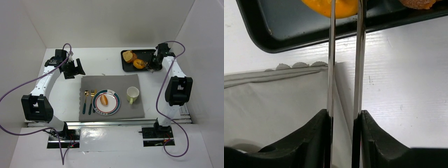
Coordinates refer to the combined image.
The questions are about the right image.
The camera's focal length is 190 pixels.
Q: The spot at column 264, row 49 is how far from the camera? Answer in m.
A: Approximately 0.29 m
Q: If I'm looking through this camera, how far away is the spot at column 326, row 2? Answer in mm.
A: Approximately 201 mm
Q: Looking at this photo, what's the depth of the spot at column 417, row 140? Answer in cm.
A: Approximately 26 cm
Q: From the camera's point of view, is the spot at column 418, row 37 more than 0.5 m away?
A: No
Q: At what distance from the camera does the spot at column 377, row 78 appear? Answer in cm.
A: Approximately 25 cm
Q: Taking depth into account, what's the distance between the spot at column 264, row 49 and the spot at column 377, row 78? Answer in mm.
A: Approximately 166 mm
